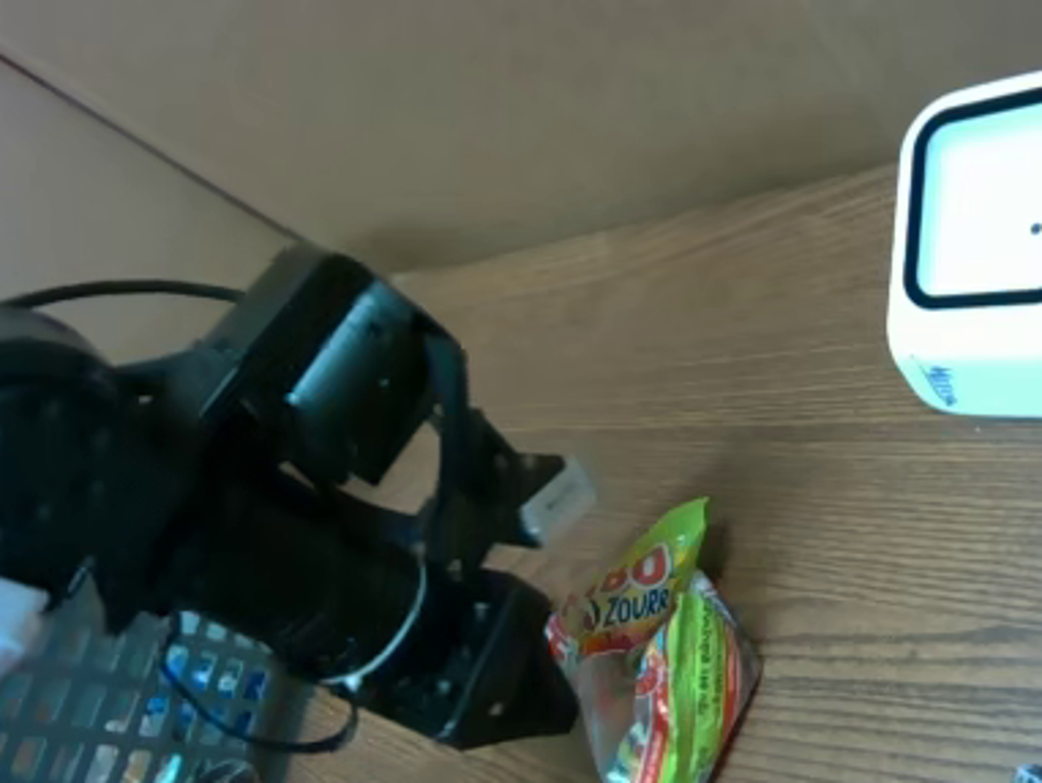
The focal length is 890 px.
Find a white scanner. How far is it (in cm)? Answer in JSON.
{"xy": [1021, 255], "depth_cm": 34.6}
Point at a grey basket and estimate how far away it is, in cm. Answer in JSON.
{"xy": [85, 740], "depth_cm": 57.6}
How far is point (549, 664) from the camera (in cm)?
38.9
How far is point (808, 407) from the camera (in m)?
0.480
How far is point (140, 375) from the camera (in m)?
0.261
